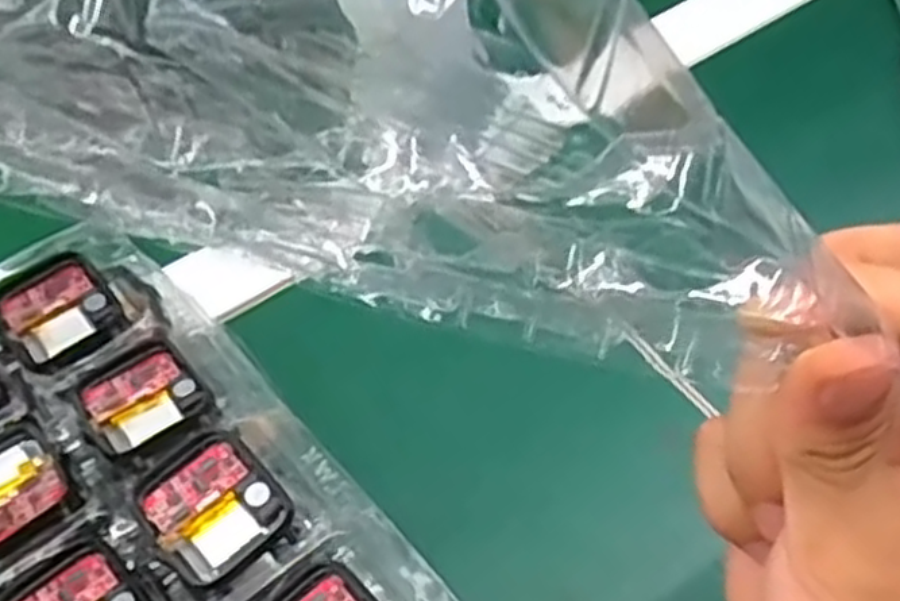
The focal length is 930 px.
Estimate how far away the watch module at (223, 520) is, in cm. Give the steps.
Endpoints: (166, 558), (272, 477)
True size ≈ 4.0 cm
Size in pixels = √((272 − 166)² + (558 − 477)²) = 133 px
Depth = focal length × true size ÷ size in pixels = 930 × 4.0 ÷ 133 = 28.0 cm
